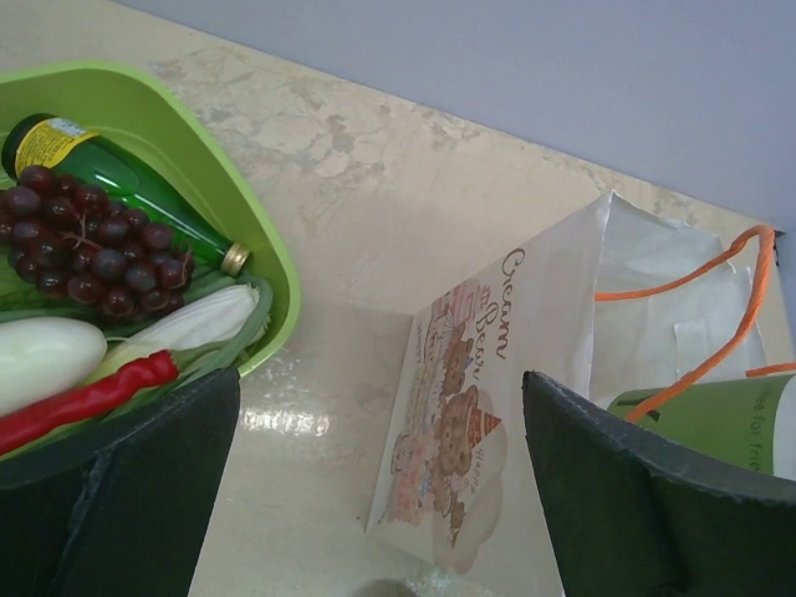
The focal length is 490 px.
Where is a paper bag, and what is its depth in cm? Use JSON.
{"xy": [457, 504], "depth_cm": 30.5}
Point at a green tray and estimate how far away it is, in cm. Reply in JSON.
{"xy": [112, 98], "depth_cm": 39.4}
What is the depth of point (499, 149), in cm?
60.9
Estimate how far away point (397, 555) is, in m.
0.426
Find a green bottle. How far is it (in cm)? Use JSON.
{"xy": [51, 142], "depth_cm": 35.1}
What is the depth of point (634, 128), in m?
0.600
